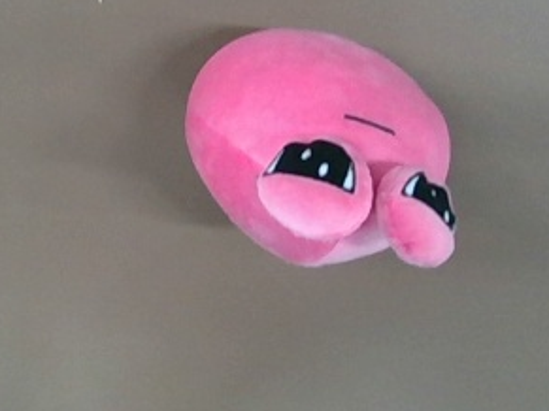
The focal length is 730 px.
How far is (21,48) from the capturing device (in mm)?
527

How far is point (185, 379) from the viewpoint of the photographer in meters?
0.665

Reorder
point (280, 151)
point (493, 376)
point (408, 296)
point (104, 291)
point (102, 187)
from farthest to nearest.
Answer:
point (493, 376) > point (408, 296) > point (104, 291) > point (102, 187) > point (280, 151)

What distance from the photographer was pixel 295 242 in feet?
1.540

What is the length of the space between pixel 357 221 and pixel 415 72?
0.711ft

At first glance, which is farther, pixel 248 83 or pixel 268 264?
pixel 268 264

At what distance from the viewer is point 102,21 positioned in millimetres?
528

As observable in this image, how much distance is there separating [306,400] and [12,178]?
13.24 inches

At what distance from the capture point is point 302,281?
2.096 feet

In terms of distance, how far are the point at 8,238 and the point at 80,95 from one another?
0.138m

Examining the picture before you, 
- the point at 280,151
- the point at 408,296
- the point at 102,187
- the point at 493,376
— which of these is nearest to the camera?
the point at 280,151

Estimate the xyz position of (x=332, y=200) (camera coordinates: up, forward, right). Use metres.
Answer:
(0.003, 0.397, 0.030)

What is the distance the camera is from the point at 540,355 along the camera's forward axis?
0.702m

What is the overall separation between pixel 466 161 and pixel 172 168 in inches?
9.44

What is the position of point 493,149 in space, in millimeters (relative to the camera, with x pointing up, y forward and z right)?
(46, 612, 176)

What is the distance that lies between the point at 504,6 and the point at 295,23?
15.9 centimetres

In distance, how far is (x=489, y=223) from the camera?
2.096 ft

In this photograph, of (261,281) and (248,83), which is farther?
(261,281)

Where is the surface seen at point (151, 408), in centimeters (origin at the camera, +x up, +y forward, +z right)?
(-18.7, 67.3, -11.4)

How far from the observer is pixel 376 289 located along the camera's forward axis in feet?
2.135

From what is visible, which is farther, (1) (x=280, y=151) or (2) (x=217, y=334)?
(2) (x=217, y=334)

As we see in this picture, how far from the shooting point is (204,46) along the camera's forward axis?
0.546 meters

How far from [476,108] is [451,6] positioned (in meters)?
0.085
